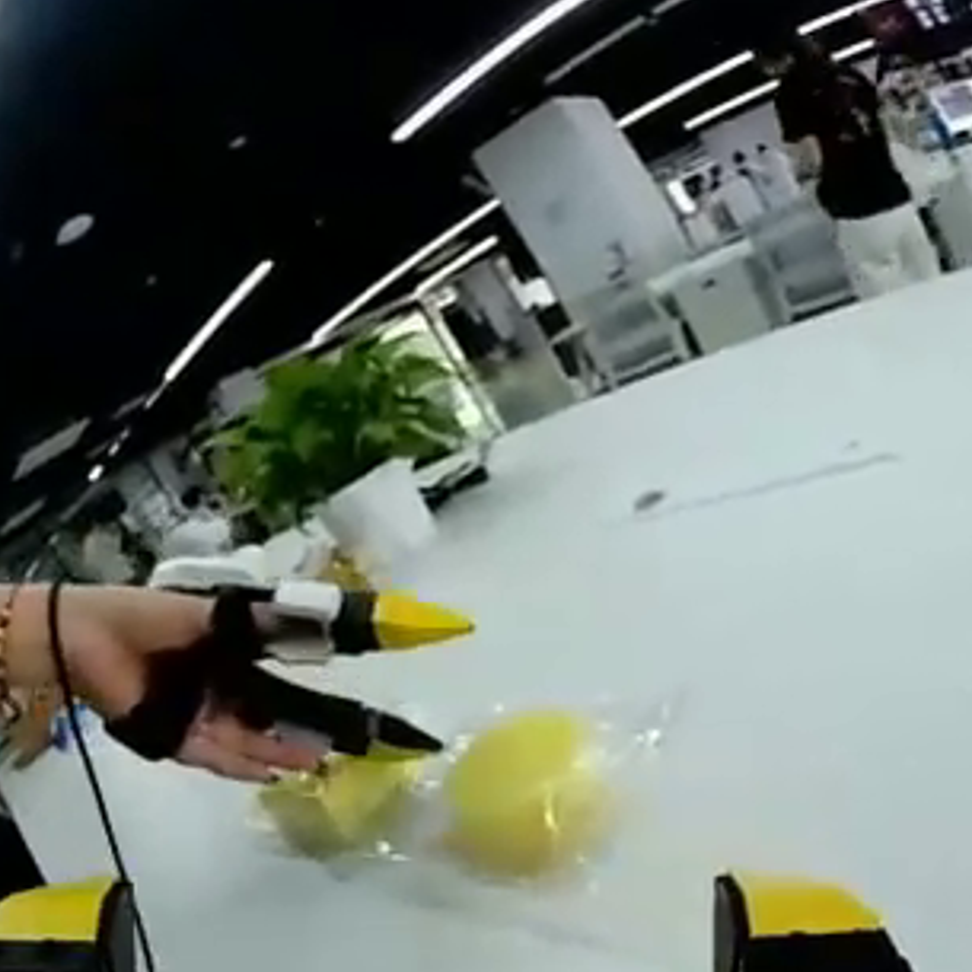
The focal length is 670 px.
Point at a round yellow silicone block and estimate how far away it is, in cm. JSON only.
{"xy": [527, 791], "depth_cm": 28.9}
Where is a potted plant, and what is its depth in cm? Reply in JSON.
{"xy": [358, 412], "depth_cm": 88.9}
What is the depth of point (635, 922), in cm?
23.4
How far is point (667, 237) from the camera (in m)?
4.75
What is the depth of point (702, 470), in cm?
60.8
